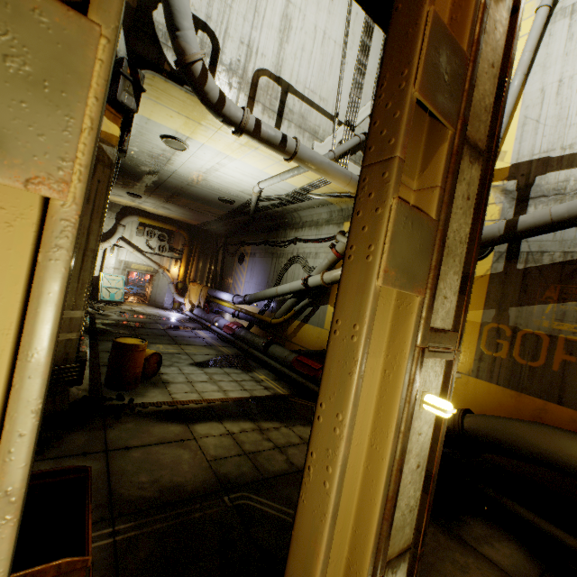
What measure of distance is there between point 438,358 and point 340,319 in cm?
89

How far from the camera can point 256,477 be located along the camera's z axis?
4.89 m

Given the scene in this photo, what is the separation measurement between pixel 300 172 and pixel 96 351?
29.3 feet

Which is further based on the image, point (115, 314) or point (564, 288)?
point (115, 314)

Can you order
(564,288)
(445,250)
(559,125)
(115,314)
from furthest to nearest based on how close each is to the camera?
(115,314) > (559,125) > (564,288) > (445,250)

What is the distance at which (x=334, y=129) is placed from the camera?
8.52 m

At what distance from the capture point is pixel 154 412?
6.41m

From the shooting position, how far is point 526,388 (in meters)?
6.39

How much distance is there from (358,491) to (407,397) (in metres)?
0.69

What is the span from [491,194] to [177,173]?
11185 mm

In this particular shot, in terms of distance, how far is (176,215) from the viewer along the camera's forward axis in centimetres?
2148

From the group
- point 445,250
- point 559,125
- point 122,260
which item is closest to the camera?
point 445,250

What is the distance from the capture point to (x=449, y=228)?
2.02 metres

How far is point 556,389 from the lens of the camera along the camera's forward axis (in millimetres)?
6000

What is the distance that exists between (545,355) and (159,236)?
23102 mm

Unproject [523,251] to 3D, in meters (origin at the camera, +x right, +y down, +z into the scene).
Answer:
(5.57, -0.89, 6.85)

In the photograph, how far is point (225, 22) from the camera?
6.59 meters

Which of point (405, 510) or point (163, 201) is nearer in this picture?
point (405, 510)

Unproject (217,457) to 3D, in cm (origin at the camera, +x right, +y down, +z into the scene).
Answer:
(-128, 306, 523)

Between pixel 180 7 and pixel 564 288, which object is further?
pixel 564 288

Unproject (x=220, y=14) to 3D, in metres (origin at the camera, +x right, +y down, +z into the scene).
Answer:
(-1.54, -6.17, 6.51)

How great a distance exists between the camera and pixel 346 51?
8.65m

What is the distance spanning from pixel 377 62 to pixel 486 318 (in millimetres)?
8657
